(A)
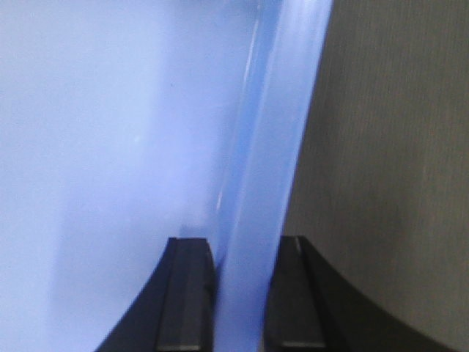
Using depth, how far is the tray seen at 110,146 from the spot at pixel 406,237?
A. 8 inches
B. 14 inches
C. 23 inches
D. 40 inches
A.
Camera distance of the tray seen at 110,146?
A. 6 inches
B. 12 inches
A.
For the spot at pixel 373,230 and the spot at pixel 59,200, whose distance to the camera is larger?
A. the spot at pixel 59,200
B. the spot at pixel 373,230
B.
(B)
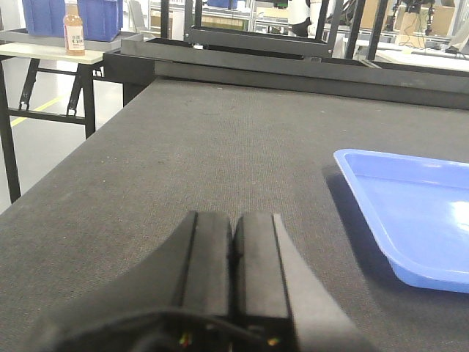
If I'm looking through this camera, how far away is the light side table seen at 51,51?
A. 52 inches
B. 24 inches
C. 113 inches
A.
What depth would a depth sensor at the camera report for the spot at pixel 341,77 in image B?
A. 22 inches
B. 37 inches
B.
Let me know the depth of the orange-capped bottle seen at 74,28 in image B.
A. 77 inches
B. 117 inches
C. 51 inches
C.
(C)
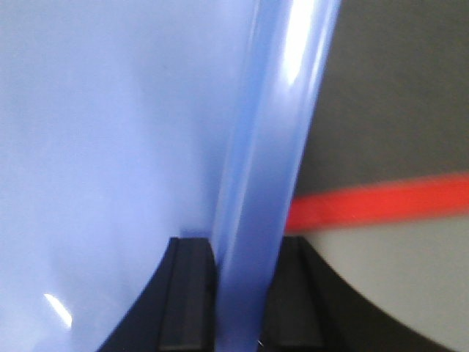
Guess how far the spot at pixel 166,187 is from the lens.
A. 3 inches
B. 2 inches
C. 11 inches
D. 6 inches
D.
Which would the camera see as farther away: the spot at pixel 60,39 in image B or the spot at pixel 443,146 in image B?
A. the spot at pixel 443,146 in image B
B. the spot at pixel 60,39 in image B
B.
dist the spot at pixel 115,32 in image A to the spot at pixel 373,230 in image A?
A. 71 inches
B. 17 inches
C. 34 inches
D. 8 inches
D.
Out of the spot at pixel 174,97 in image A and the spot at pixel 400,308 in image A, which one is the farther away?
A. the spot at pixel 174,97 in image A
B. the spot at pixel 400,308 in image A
B.
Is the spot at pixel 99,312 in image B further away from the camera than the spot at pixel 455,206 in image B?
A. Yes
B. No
B.
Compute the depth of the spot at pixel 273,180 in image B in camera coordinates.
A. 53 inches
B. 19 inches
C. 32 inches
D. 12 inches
B.
